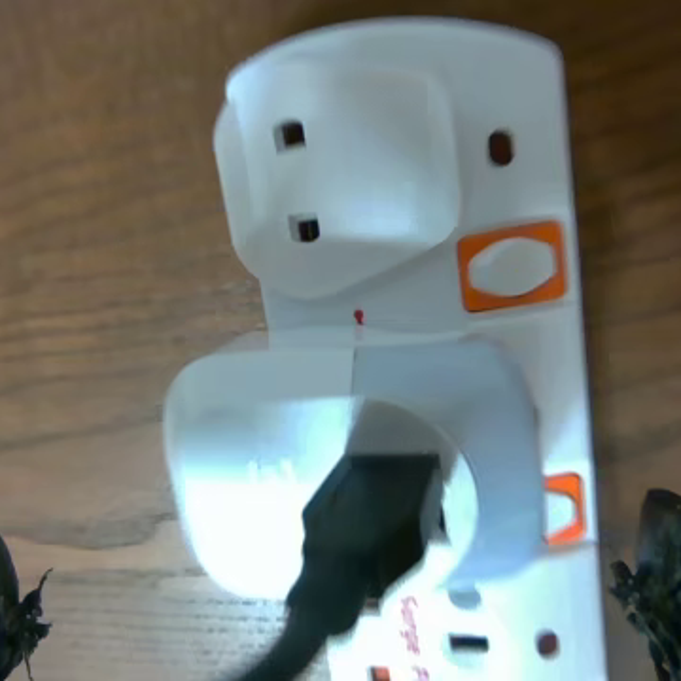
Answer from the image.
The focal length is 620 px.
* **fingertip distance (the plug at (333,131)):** 8 centimeters.
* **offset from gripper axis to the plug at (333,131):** Right 1 centimeter, up 6 centimeters.
